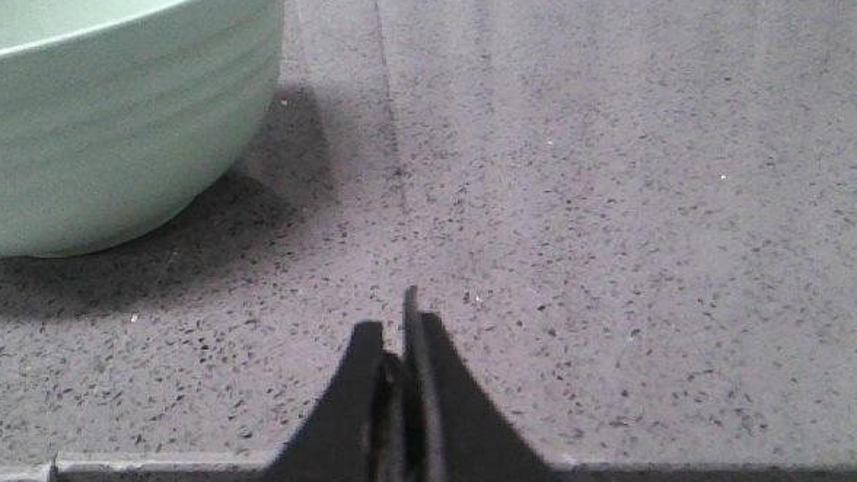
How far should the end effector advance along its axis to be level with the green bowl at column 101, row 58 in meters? About 0.102 m.
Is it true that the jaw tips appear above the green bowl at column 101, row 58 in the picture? No.
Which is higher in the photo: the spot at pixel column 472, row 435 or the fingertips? The fingertips are higher in the photo.
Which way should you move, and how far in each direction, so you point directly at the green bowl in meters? Jog 0.083 m left and 0.031 m up.
